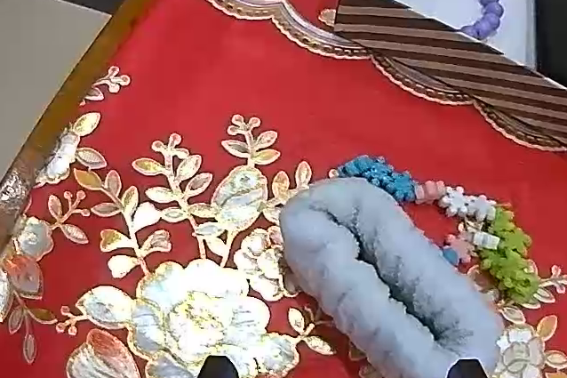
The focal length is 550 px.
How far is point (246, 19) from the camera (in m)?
0.235
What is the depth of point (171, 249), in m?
0.202
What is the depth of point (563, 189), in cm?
23.8
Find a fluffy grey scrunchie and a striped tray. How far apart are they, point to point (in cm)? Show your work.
Fluffy grey scrunchie: pixel (392, 275), depth ~ 16.9 cm
Striped tray: pixel (524, 89), depth ~ 22.0 cm
Gap in the image plane ~ 9.9 cm
Depth gap = 22.0 - 16.9 = 5.1 cm
Total distance = sqrt(gap in the image plane**2 + depth gap**2) = sqrt(9.9**2 + 5.1**2) = 11.1 cm
